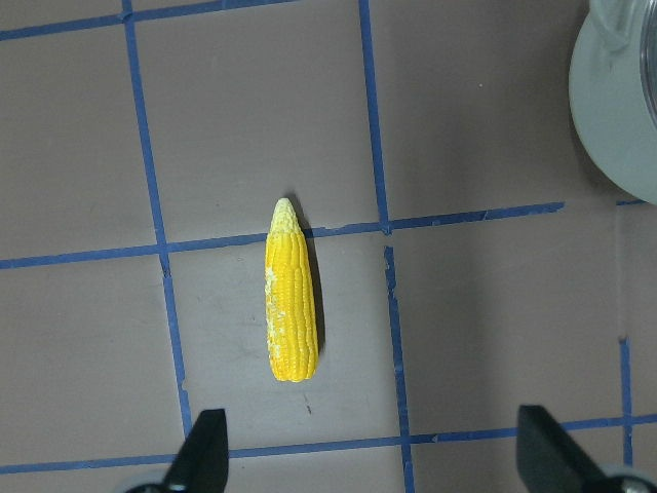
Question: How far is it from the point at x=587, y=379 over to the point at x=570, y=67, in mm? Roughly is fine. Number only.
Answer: 319

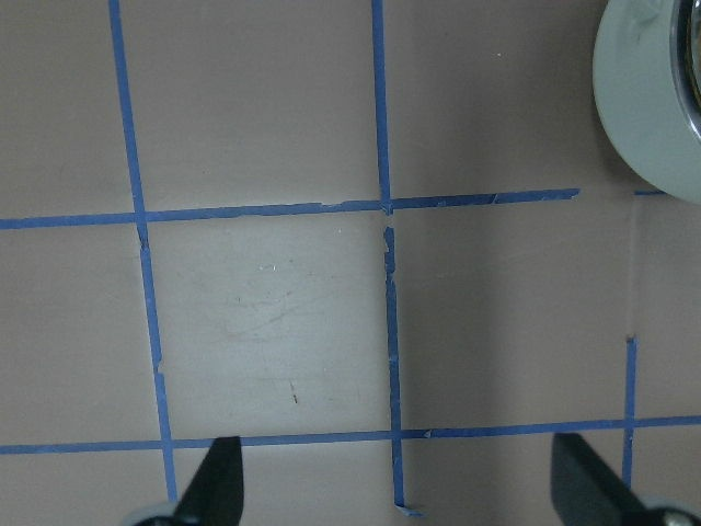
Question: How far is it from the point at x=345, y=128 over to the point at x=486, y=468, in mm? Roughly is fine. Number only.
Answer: 373

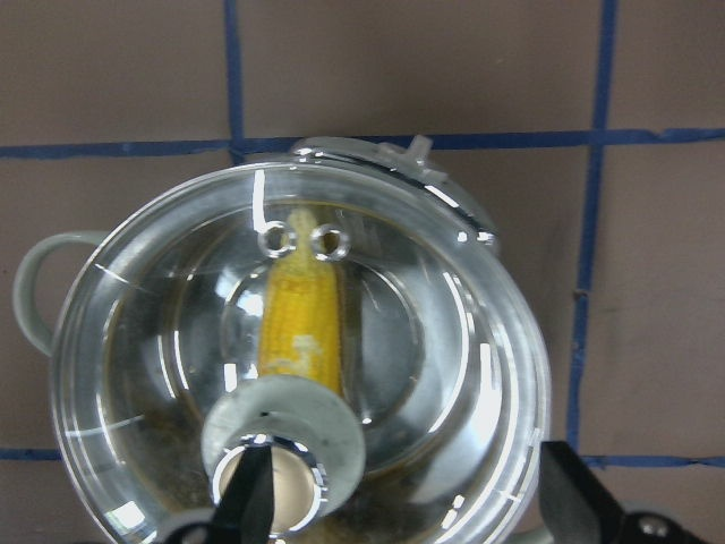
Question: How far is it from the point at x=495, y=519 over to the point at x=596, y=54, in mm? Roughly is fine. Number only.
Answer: 284

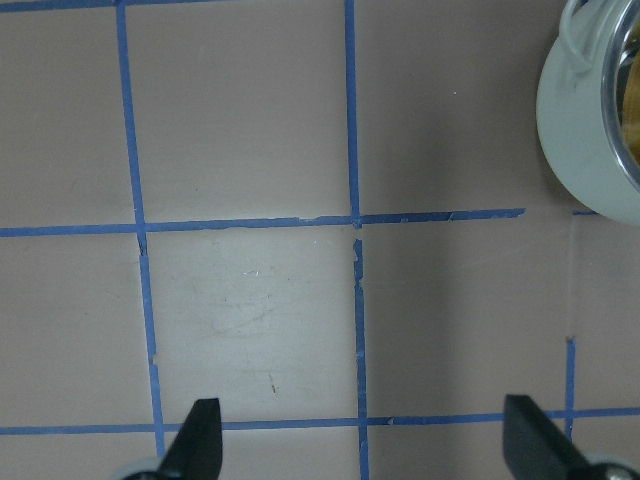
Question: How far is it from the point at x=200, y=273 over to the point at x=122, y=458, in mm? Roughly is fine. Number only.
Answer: 246

